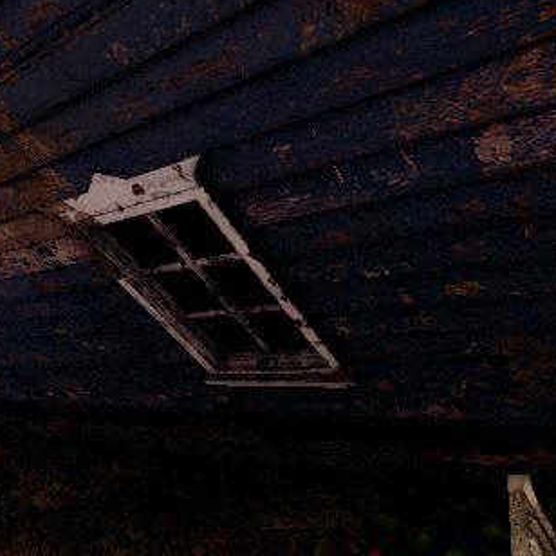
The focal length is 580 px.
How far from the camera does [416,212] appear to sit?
2.30 metres

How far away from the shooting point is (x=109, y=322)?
12.1 feet

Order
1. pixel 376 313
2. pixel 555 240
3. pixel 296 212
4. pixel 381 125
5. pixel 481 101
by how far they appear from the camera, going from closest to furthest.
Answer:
pixel 481 101 → pixel 381 125 → pixel 555 240 → pixel 296 212 → pixel 376 313

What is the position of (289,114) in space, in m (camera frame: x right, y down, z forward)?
(0.02, -0.56, 2.06)

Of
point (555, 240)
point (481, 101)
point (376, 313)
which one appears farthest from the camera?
point (376, 313)

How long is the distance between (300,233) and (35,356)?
309 centimetres

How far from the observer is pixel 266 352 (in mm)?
3572

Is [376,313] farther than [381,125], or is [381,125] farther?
[376,313]

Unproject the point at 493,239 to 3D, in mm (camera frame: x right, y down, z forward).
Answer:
(758, -137, 2323)

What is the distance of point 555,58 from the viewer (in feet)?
5.75

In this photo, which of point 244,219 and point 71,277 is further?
point 71,277

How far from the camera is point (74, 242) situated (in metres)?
3.05

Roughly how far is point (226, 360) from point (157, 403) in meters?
1.21

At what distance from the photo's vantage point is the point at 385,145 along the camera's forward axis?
2.08 meters

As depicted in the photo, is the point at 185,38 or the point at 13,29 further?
the point at 13,29

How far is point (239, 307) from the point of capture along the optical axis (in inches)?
128

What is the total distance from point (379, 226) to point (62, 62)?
1.37 meters

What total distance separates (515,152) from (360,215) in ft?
1.91

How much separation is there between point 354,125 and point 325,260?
0.75m

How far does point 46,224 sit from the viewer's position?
2978mm

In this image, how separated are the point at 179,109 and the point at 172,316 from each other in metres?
1.55

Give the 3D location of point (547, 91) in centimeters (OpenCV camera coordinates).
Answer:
(73, -52, 182)

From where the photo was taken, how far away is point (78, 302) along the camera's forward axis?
359 centimetres
